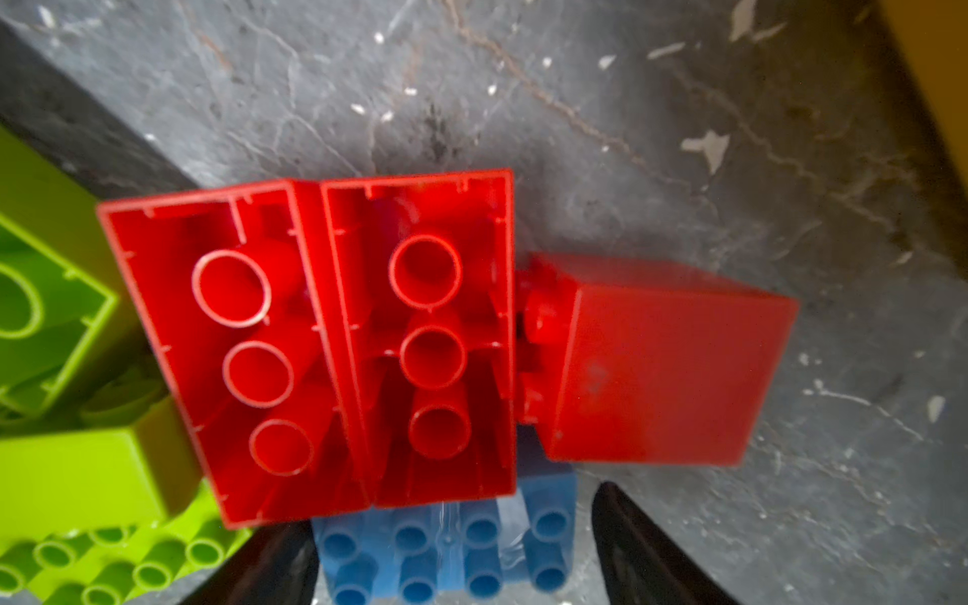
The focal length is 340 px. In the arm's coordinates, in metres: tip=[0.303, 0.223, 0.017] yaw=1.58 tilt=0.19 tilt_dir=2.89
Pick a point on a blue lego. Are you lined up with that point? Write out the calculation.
Blue lego: at (411, 553)
Where the gripper would land: (459, 496)
Error right in the image ≈ -0.012 m
Error up in the image ≈ 0.001 m
Image right, in the arm's axes = (cos(yaw), sin(yaw)) = (cos(1.58), sin(1.58)) = (-0.009, 1.000)
Image up, in the arm's axes = (-sin(yaw), cos(yaw)) = (-1.000, -0.009)
Move = error right · image right + error up · image up = -0.012 · (-0.009, 1.000) + 0.001 · (-1.000, -0.009) = (-0.001, -0.012) m
Target = tip + move = (0.303, 0.223) + (-0.001, -0.012) = (0.302, 0.211) m
Length of the move = √((-0.001)² + (-0.012)²) = 0.012 m
Lined up (within 0.02 m)? 0.012 < 0.02, so yes
